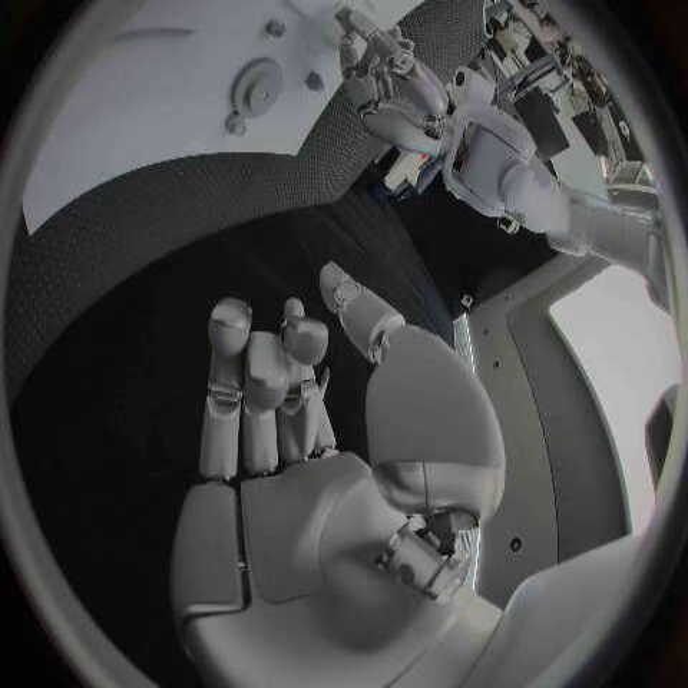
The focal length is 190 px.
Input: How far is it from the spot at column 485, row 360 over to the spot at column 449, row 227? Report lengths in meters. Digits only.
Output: 1.473
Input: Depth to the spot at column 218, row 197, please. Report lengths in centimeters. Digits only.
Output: 23.5
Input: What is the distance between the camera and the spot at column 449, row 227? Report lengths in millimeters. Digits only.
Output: 2173
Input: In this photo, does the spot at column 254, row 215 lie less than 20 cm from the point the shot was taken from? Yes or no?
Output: No.
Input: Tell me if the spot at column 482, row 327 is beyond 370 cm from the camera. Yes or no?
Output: No.
